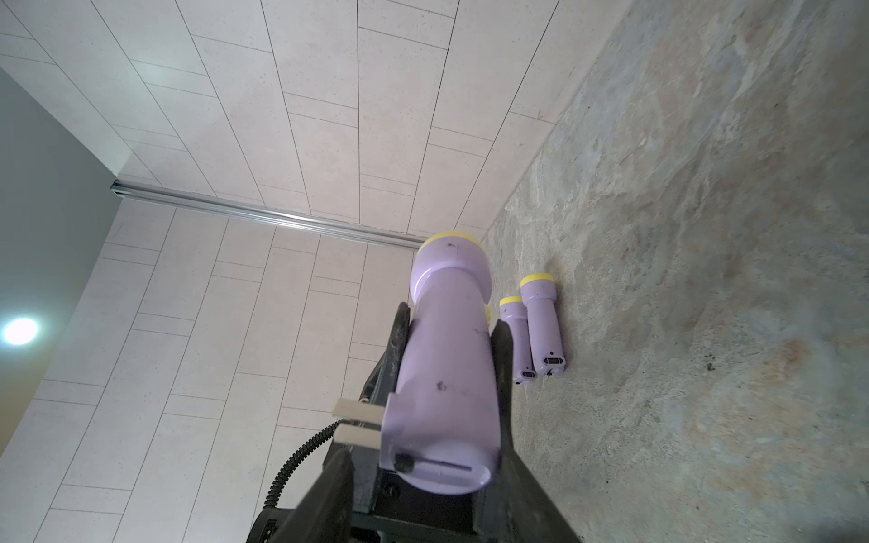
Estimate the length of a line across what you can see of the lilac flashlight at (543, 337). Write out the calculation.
Actual size ≈ 12.6 cm
Edges: (536, 273), (548, 374)
Size in the image = √((548 − 536)² + (374 − 273)²) = 102 px
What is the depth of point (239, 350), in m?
0.72
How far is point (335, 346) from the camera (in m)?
0.75
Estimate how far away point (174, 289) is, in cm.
73.8
